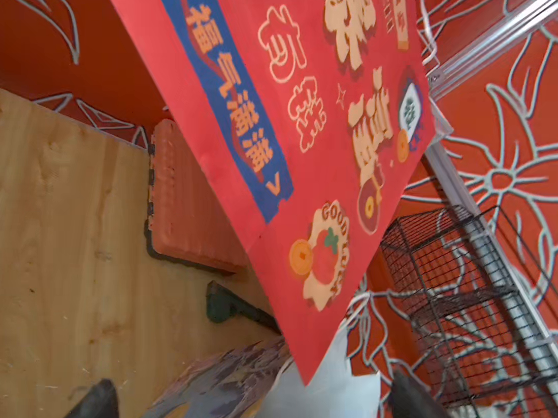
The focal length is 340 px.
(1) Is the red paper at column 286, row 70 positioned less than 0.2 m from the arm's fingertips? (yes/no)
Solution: yes
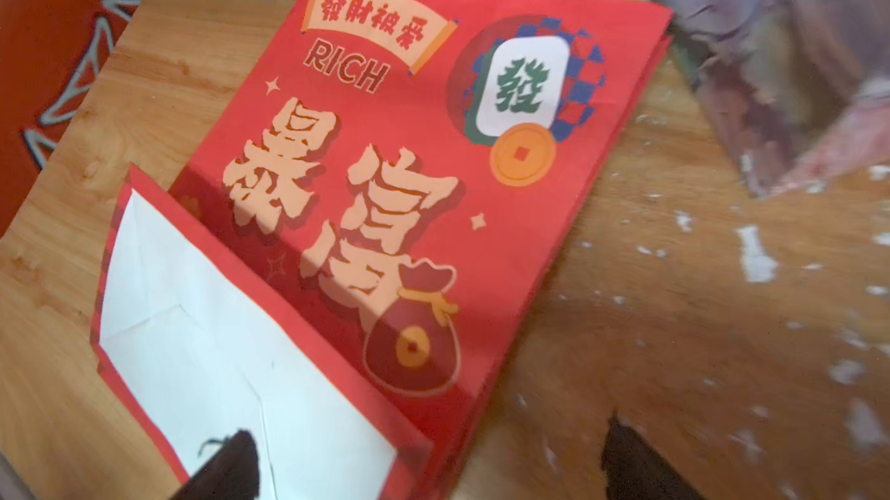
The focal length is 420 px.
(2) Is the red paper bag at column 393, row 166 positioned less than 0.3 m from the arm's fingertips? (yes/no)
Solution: yes
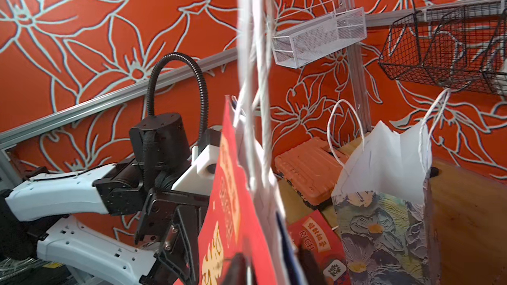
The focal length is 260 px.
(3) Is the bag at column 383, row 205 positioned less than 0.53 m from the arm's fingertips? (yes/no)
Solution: yes
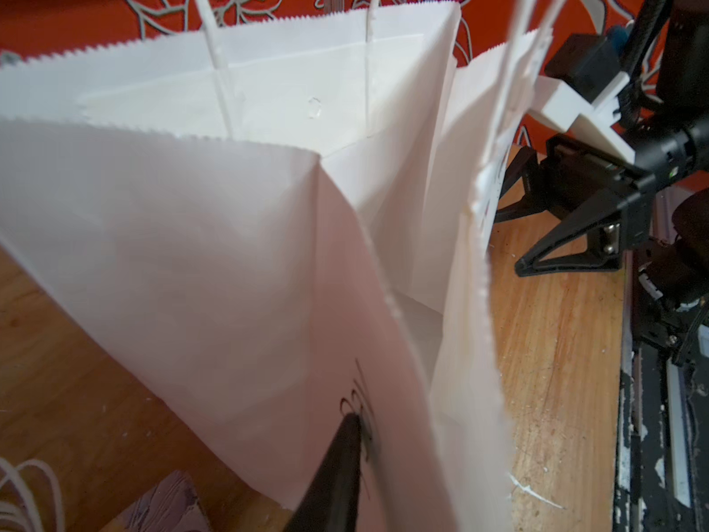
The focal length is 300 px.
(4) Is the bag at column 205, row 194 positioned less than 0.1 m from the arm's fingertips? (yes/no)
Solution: yes
